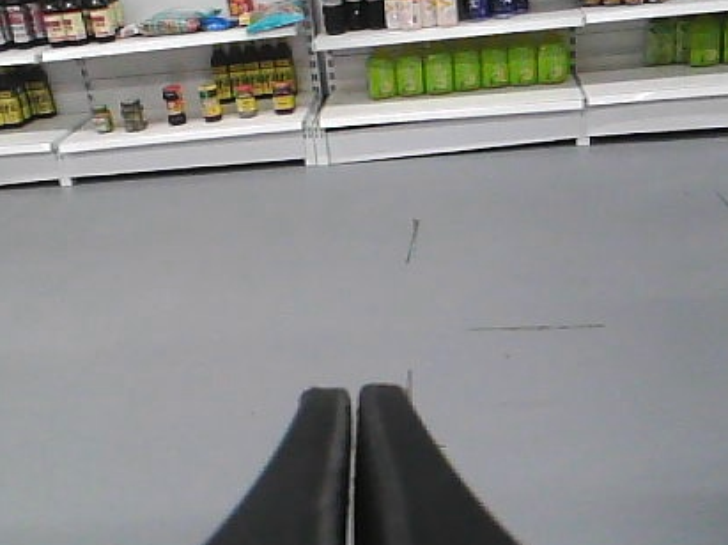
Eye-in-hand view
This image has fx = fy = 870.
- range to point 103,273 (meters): 2.40
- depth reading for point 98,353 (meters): 2.02
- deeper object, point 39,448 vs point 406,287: point 406,287
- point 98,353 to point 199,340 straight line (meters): 0.23
